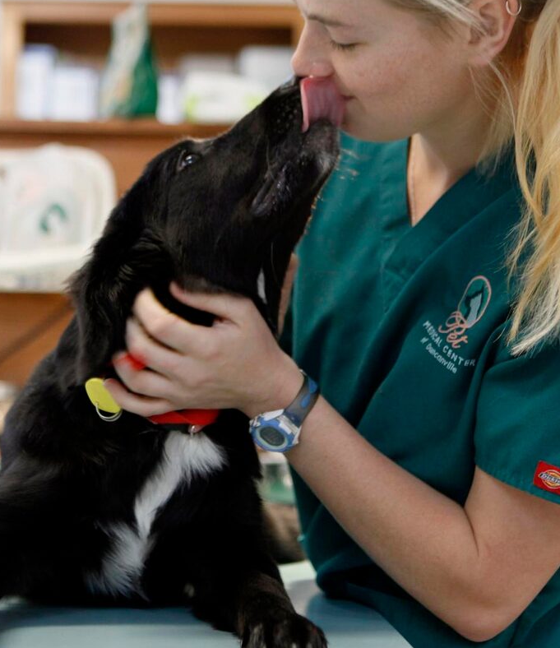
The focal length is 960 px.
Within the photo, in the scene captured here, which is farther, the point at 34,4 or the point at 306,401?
the point at 34,4

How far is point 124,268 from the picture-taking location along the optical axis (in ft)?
3.46

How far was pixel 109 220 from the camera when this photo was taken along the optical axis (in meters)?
1.14

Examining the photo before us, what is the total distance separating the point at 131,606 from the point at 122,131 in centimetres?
192

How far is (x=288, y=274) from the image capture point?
1.26 m

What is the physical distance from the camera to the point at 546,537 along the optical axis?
966 millimetres

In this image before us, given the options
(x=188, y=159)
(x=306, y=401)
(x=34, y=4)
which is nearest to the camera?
(x=306, y=401)

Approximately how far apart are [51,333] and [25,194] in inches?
15.5

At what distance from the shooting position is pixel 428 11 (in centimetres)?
103

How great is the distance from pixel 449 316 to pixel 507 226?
0.41 feet

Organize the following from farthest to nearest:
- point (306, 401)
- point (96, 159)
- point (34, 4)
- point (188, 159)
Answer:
point (34, 4) > point (96, 159) > point (188, 159) > point (306, 401)

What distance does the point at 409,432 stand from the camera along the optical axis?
1.13m

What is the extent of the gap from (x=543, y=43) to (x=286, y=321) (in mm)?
559

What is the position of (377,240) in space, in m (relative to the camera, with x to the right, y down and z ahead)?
(0.13, -0.11, 1.29)

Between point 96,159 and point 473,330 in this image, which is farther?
point 96,159

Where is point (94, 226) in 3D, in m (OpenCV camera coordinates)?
(-0.49, -0.26, 2.56)

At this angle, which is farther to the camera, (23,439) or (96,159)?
(96,159)

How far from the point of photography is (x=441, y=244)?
118cm

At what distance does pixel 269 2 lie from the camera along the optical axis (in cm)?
339

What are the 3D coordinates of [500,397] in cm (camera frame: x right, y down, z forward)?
(23, 8, 100)

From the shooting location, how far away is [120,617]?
3.21ft

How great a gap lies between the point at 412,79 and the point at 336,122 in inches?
4.2

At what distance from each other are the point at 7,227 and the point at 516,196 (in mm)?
1816
